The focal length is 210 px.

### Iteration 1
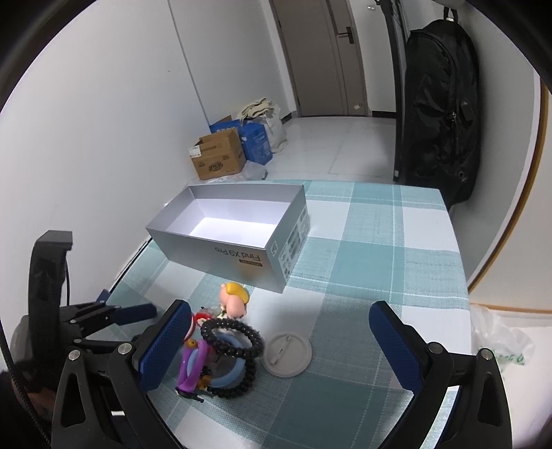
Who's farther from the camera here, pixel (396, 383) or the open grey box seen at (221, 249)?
The more distant is the open grey box seen at (221, 249).
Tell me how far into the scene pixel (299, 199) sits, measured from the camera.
Approximately 209 millimeters.
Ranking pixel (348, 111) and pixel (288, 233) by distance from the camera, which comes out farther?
pixel (348, 111)

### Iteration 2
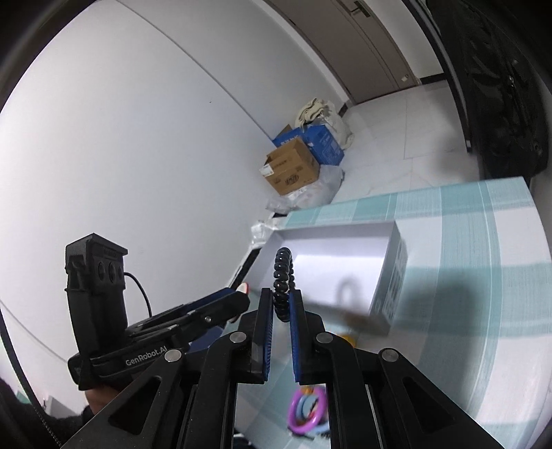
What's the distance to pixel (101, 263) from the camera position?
Depth: 127 millimeters.
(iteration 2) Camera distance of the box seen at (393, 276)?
Maybe 174 millimeters.
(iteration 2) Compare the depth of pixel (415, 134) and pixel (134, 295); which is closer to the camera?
That would be pixel (134, 295).
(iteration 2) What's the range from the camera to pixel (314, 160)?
1140 millimeters.
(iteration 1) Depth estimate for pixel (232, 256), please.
Maybe 183 millimeters.
